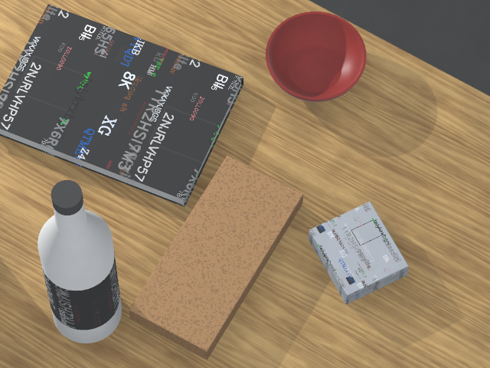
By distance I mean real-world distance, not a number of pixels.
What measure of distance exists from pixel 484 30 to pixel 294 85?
3.091 ft

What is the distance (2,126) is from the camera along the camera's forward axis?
2247mm

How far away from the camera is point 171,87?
2.270 metres

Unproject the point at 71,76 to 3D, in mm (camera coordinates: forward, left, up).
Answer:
(2276, 200, 124)

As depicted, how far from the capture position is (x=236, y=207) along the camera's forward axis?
2197mm

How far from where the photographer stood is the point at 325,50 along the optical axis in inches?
90.98

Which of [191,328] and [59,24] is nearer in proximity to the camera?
[191,328]

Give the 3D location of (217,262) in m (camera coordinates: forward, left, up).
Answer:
(2.169, 0.031, -0.086)

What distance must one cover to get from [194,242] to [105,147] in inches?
6.22

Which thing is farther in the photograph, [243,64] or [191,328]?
[243,64]

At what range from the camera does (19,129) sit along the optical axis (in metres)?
2.246

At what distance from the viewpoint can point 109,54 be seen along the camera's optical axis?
7.510ft

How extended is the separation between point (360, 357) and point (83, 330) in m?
0.303

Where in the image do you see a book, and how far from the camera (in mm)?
(116, 104), 2261 mm

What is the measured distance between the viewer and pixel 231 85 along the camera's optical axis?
2.272 metres

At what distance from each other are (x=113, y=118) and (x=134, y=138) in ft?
0.115

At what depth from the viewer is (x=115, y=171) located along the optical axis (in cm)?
222.4
